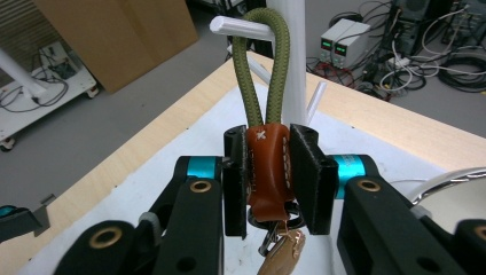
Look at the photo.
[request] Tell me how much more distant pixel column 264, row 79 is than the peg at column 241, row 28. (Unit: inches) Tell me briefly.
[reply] The gap is 3.5 inches.
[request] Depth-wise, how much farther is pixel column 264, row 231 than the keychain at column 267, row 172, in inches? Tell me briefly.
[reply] Roughly 6.8 inches.
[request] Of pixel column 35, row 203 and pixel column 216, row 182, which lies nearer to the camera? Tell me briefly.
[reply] That would be pixel column 216, row 182.
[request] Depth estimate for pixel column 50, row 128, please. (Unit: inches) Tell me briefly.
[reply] Looks like 62.1 inches.
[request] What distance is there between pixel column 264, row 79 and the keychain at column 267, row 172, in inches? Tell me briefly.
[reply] Estimated: 4.5 inches.
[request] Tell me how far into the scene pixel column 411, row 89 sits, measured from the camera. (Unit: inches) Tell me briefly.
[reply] Around 45.9 inches.
